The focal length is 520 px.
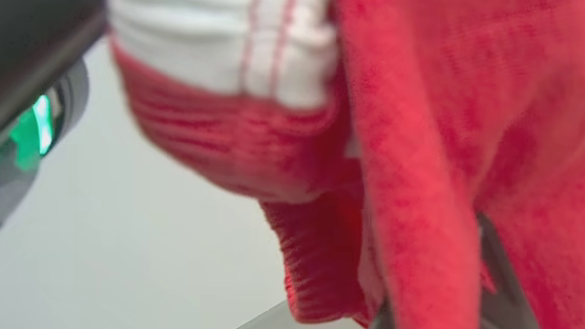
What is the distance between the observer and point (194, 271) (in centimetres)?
79.3

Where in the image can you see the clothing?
[522,68]

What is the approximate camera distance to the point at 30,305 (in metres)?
0.71

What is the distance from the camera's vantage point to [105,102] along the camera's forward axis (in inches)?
25.75

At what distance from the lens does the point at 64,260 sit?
2.325 feet

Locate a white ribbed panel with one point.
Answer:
[216, 6]

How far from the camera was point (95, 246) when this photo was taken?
28.35 inches

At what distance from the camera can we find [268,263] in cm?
83.2

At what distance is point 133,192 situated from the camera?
71.6 cm

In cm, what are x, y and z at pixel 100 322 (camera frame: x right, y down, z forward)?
(-24.5, 20.9, 75.9)

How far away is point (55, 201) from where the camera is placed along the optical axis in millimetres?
679

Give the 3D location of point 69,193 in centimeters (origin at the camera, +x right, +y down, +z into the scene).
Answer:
(-25.0, 3.5, 68.4)
